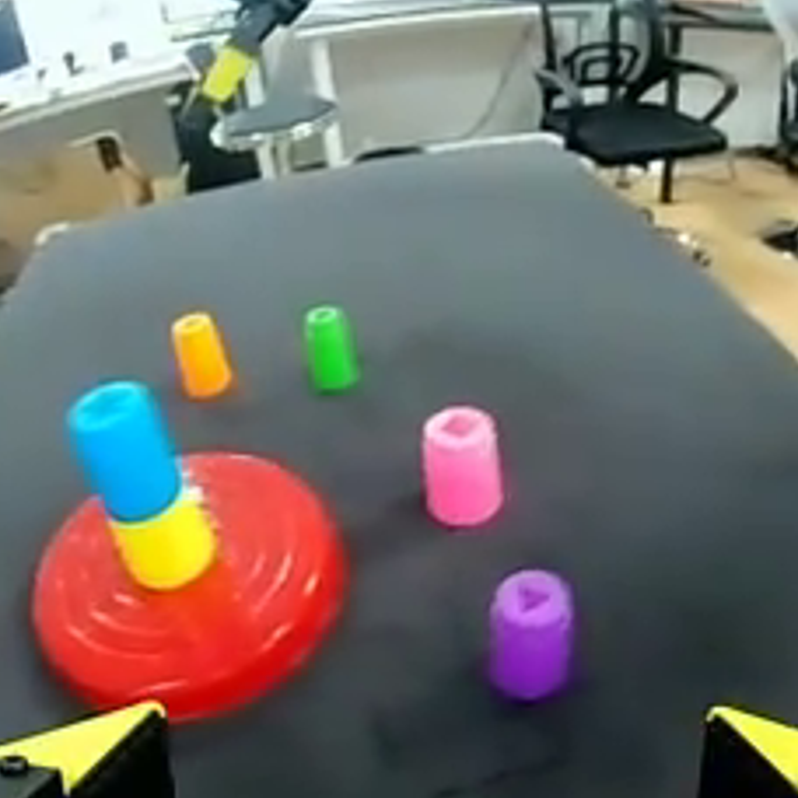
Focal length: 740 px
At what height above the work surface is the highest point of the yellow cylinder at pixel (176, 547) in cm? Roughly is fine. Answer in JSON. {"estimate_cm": 6}
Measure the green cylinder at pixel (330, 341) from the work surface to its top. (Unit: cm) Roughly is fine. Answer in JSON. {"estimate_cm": 5}
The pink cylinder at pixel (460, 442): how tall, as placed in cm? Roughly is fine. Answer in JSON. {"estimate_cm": 5}
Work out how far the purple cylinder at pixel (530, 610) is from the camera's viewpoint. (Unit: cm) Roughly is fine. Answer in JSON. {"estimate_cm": 30}
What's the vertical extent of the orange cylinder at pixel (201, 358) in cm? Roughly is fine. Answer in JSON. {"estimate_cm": 5}
